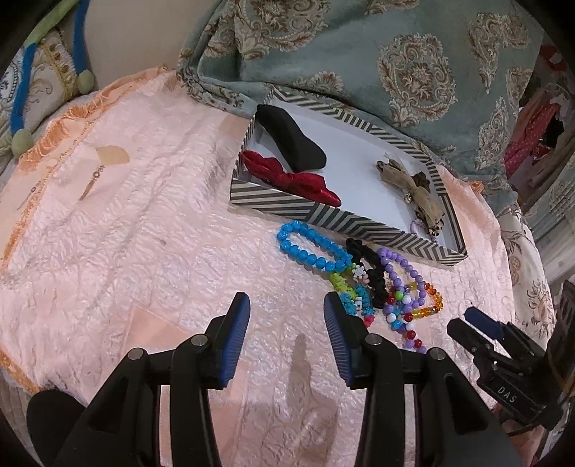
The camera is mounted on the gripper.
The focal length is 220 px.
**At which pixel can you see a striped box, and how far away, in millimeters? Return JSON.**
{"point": [323, 216], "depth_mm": 208}

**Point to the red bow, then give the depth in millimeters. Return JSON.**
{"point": [291, 176], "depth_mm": 220}

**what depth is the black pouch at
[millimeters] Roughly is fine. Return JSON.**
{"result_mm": 239}

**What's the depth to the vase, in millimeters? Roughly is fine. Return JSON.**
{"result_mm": null}

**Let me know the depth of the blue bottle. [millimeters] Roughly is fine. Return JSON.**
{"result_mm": null}

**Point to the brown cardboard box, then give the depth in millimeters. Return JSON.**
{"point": null, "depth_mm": null}

